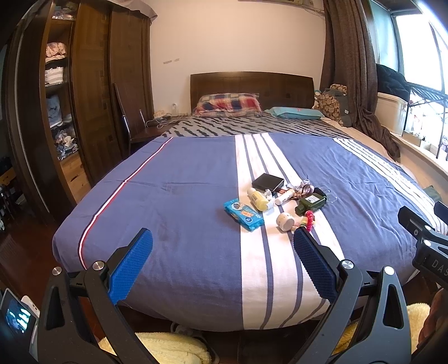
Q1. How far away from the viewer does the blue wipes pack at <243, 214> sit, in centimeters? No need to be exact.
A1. 37 cm

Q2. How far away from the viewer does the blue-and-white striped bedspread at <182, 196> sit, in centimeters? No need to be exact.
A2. 47 cm

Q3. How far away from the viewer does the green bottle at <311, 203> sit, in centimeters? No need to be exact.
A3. 37 cm

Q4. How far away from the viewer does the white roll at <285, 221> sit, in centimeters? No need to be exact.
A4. 32 cm

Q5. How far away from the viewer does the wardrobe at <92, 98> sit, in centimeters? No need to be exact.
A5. 100 cm

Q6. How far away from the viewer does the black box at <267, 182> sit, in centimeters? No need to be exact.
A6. 47 cm

